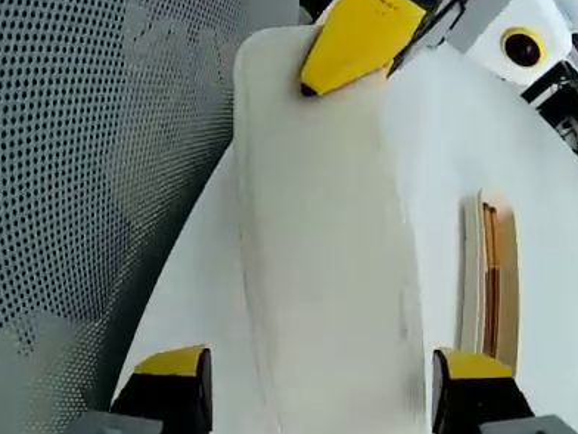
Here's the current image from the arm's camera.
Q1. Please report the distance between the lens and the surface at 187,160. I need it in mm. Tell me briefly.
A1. The surface at 187,160 is at a depth of 196 mm.

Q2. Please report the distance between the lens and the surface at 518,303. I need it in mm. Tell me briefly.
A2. The surface at 518,303 is at a depth of 197 mm.

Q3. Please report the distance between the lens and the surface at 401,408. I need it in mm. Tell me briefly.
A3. The surface at 401,408 is at a depth of 88 mm.

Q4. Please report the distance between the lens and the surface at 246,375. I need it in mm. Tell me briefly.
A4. The surface at 246,375 is at a depth of 151 mm.

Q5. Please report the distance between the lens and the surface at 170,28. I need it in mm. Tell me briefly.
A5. The surface at 170,28 is at a depth of 133 mm.

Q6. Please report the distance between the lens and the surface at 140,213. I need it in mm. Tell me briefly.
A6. The surface at 140,213 is at a depth of 170 mm.

